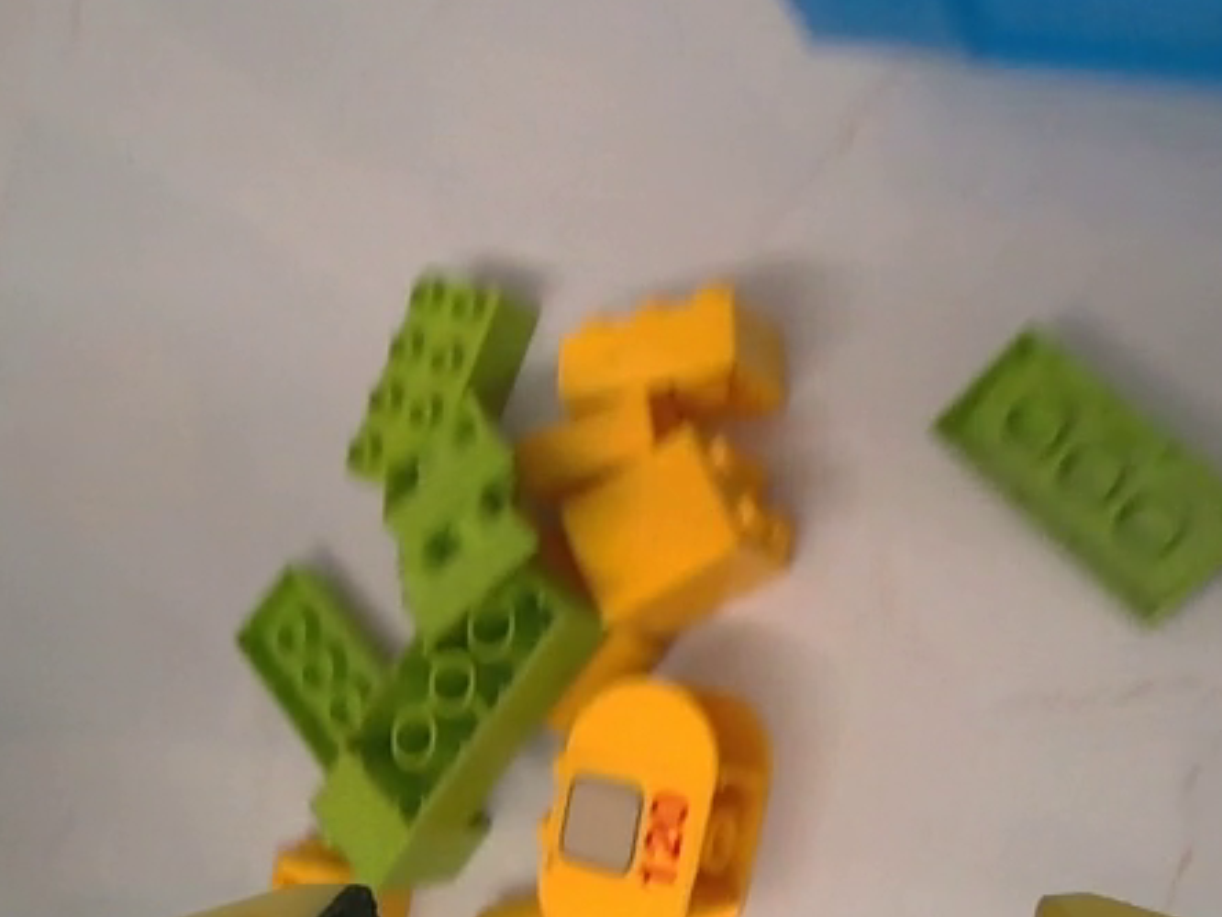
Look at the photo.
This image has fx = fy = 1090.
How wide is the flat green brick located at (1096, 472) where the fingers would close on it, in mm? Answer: 31 millimeters
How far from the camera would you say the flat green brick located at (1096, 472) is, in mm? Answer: 227 millimeters
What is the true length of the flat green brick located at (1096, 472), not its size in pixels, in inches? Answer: 2.5 inches
